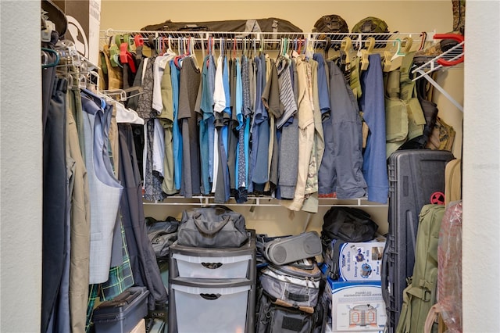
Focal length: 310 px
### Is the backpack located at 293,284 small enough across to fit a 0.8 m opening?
yep

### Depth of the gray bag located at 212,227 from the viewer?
1.69 m

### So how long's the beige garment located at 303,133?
0.82 m

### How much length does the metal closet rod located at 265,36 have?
2.09 m

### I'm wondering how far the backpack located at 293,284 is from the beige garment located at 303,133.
0.83 m

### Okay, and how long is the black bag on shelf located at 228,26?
1.00 m

